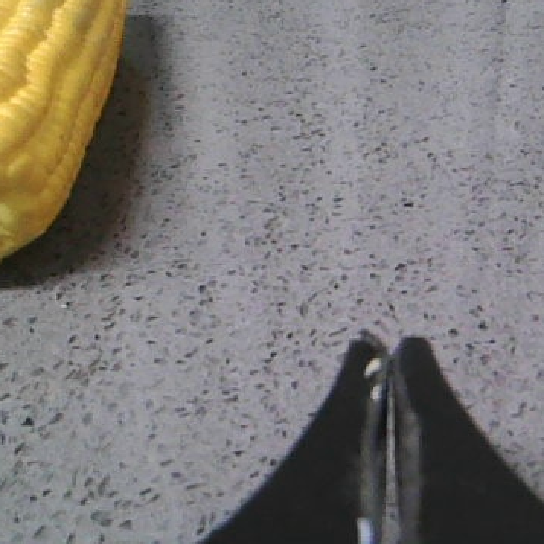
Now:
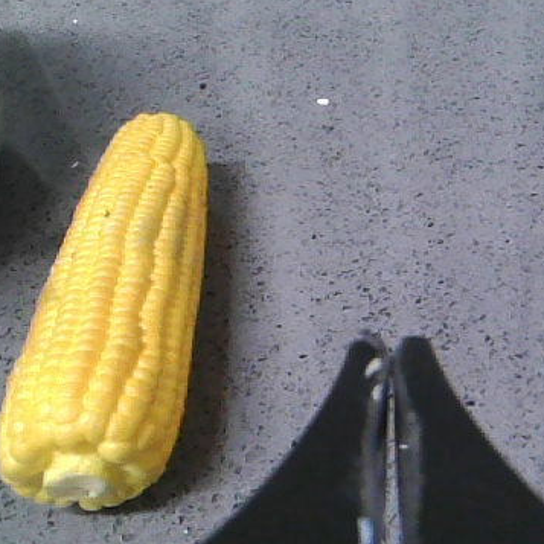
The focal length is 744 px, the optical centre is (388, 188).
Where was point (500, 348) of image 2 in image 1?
[444, 162]
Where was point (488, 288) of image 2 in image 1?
[433, 116]
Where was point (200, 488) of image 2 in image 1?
[87, 269]
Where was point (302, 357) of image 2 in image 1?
[221, 165]
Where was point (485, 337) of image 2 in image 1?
[428, 153]
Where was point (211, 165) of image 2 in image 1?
[135, 13]
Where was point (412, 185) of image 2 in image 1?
[355, 39]
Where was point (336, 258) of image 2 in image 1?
[267, 90]
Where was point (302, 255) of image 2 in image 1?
[229, 87]
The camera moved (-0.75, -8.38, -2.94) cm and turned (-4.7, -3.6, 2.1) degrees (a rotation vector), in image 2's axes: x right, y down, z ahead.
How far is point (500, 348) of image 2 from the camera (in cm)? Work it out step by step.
Match in image 1: (444, 162)
Lens distortion: small
Corrected for the turn = (444, 162) rotated by (4.7, 3.6, -2.1) degrees = (490, 97)
Disparity in y = 97 − 348 = -251 px
Pixels from centre = 97 − 188 = -91 px
Depth = (focal length × move down − pixels from centre × move ahead) ÷ disparity = (744 × (-8.38) − (-91) × (-2.94)) ÷ (-251) = (-6234.72 − 267.54) ÷ (-251) = -6502.26 ÷ (-251) = 25.9 cm
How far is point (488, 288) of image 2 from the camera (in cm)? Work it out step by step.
Match in image 1: (433, 116)
Lens distortion: small
Corrected for the turn = (433, 116) rotated by (4.7, 3.6, -2.1) degrees = (477, 51)
Disparity in y = 51 − 288 = -237 px
Pixels from centre = 51 − 188 = -137 px
Depth = (focal length × move down − pixels from centre × move ahead) ÷ disparity = (744 × (-8.38) − (-137) × (-2.94)) ÷ (-237) = (-6234.72 − 402.78) ÷ (-237) = -6637.5 ÷ (-237) = 28.0 cm
